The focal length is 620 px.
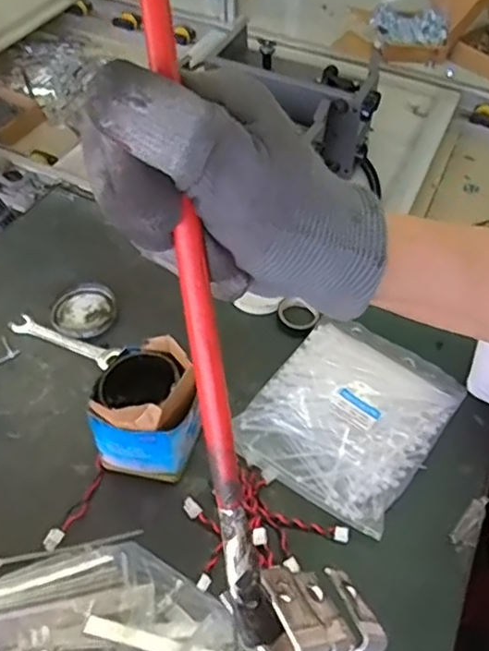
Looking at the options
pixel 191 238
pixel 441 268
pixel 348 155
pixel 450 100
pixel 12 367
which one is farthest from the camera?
pixel 450 100

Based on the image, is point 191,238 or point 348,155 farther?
point 348,155

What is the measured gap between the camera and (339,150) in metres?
1.016

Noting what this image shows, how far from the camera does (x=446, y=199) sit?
1154 millimetres

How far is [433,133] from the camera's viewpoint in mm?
1177

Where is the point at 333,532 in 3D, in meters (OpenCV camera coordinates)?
(0.095, 0.219, 0.672)

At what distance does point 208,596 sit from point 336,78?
818 mm

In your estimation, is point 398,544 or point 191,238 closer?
point 191,238

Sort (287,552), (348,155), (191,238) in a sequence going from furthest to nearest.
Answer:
1. (348,155)
2. (287,552)
3. (191,238)

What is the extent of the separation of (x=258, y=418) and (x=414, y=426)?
0.187 meters

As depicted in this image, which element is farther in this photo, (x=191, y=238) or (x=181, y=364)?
(x=181, y=364)

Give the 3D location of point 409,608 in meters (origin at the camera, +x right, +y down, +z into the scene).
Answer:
(0.164, 0.281, 0.631)

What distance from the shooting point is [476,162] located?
1.232 metres

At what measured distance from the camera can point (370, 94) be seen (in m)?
0.977

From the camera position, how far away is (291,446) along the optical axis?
0.732 meters

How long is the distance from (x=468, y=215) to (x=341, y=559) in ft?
2.425

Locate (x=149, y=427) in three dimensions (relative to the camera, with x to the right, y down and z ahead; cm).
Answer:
(-9.4, 10.0, 62.8)

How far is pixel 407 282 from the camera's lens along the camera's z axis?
253 millimetres

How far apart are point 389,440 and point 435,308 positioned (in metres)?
0.489

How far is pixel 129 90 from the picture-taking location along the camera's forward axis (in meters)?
0.172

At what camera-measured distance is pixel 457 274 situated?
0.850 ft

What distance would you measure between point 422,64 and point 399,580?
3.622 ft

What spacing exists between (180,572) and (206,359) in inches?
19.17
